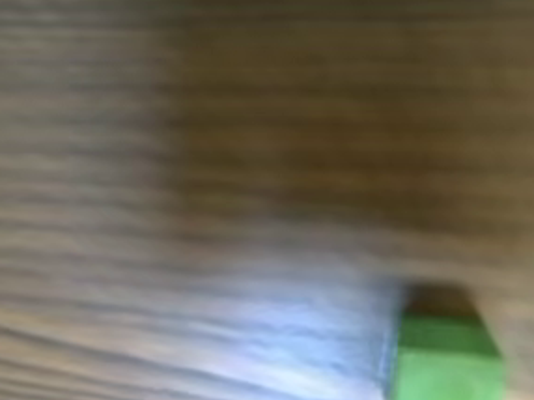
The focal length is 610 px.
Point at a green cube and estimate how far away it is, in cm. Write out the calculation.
Location: (445, 384)
Opposite edges: (394, 378), (505, 390)
Apparent span = √((505 − 394)² + (390 − 378)²) = 112 px
Physical span ≈ 2.8 cm
Depth = focal length × physical span / apparent span = 610 × 2.8 / 112 = 15.2 cm
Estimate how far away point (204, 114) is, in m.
0.171
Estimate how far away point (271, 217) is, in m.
0.176
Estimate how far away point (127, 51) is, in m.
0.169
